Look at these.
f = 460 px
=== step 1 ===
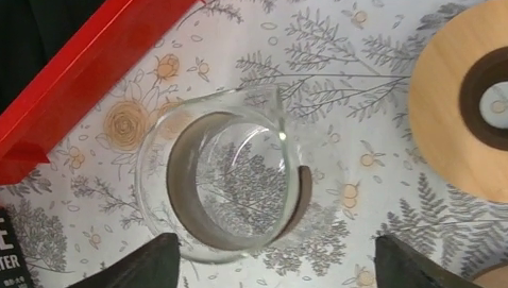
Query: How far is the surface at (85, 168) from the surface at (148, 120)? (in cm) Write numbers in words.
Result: Seven centimetres.
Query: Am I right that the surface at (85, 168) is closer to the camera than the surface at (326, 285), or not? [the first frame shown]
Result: No.
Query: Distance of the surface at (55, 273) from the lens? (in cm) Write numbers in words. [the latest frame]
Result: Thirty-eight centimetres.
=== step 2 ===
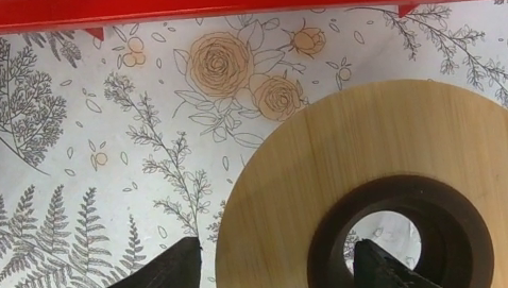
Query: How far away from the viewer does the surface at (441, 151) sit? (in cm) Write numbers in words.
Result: Fourteen centimetres.
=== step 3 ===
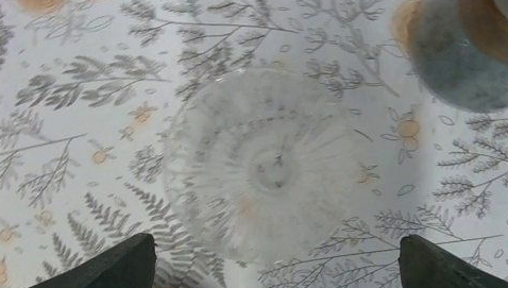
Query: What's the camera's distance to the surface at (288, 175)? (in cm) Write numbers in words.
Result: Thirty centimetres.
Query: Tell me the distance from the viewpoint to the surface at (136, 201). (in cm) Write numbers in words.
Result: Thirty-one centimetres.
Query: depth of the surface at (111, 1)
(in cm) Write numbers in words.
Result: Thirty-three centimetres.
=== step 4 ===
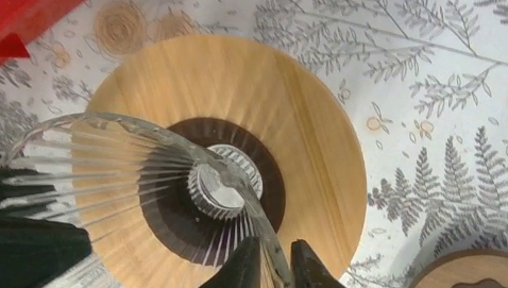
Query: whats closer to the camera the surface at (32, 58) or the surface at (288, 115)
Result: The surface at (288, 115).
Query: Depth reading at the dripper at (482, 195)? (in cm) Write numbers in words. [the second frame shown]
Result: Fourteen centimetres.
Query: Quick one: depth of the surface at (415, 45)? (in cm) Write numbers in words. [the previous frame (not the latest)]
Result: Twenty-nine centimetres.
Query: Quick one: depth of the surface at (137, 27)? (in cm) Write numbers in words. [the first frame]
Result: Thirty-two centimetres.
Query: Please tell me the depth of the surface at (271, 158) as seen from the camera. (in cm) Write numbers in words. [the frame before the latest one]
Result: Thirty centimetres.
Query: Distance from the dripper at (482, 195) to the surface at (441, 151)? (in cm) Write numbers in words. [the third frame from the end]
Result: Two centimetres.
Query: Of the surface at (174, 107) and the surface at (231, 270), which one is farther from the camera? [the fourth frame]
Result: The surface at (174, 107).
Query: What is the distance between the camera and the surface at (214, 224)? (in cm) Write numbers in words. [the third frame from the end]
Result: Twenty-nine centimetres.
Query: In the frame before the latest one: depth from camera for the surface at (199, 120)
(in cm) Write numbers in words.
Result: Thirty-one centimetres.
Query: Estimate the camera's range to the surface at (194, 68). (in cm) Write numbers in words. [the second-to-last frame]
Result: Thirty-two centimetres.
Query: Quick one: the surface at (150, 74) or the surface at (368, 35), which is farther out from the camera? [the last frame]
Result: The surface at (368, 35).
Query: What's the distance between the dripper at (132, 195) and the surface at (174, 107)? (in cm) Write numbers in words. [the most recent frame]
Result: Four centimetres.
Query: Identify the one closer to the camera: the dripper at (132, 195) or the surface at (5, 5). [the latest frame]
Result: The dripper at (132, 195).
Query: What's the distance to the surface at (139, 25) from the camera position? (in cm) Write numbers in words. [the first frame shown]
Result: Thirty-two centimetres.
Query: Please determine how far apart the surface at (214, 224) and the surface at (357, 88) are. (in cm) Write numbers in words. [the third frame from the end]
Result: Seventeen centimetres.
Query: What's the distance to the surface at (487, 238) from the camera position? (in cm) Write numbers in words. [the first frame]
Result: Twenty-eight centimetres.
